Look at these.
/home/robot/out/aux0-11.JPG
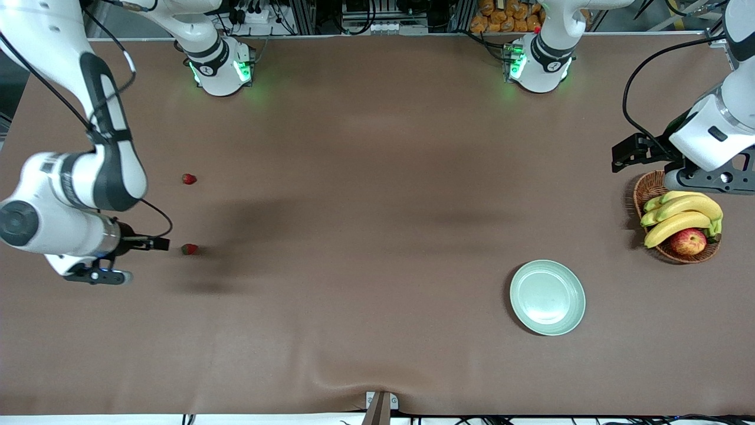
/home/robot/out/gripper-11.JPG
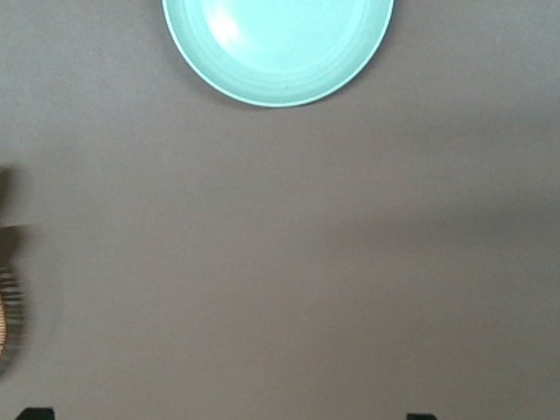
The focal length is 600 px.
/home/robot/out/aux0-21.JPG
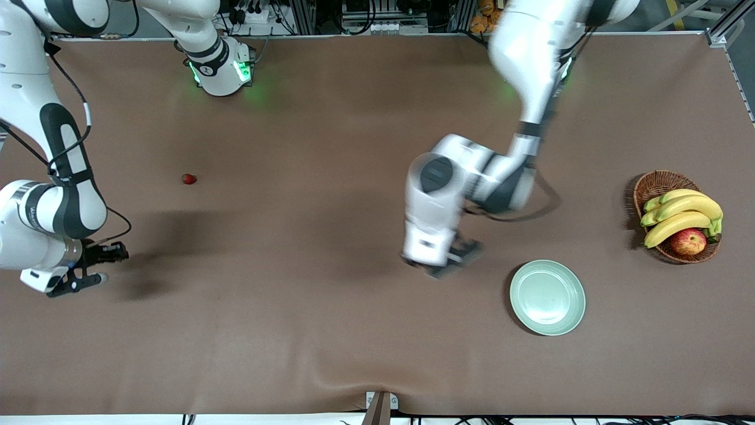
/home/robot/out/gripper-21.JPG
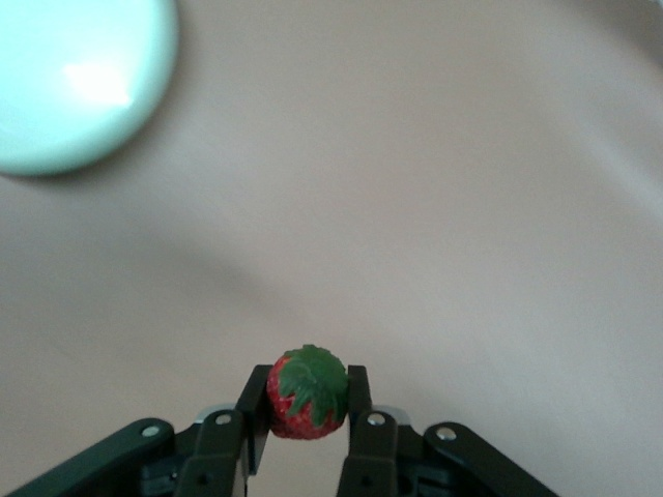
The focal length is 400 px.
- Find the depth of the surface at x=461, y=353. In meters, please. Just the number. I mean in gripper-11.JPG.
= 0.606
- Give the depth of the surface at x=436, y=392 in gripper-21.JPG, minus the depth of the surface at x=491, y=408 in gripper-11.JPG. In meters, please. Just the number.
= -0.321
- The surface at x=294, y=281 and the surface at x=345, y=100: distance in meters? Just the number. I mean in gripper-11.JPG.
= 0.183
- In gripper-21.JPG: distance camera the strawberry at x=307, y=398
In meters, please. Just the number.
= 0.126
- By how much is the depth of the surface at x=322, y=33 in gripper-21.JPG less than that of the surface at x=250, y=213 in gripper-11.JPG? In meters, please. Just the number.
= 0.273
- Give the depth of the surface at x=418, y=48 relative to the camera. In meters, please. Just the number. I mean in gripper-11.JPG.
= 0.545
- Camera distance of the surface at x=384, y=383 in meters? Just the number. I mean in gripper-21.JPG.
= 0.297
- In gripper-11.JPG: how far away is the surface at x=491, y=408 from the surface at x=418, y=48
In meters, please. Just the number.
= 0.376
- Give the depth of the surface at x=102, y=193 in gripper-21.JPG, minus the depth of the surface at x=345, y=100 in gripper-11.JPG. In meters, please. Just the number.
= -0.258
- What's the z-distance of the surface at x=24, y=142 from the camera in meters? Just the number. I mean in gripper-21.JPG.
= 0.283
